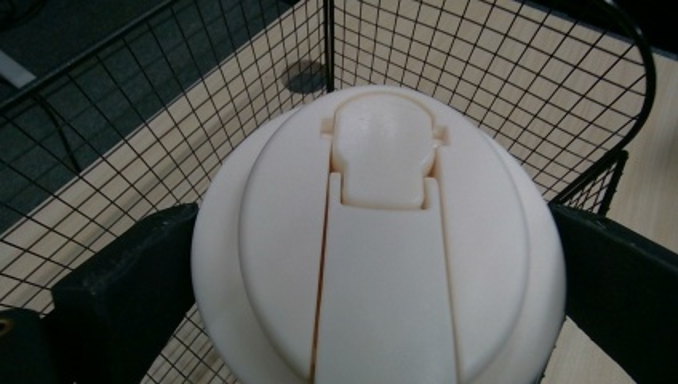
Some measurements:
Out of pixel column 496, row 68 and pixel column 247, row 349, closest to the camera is pixel column 247, row 349.
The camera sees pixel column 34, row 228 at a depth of 0.278 m.
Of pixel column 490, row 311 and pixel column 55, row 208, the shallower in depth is pixel column 490, row 311.
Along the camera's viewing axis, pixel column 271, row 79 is 0.362 m out.
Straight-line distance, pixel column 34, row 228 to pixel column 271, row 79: 0.243 m.
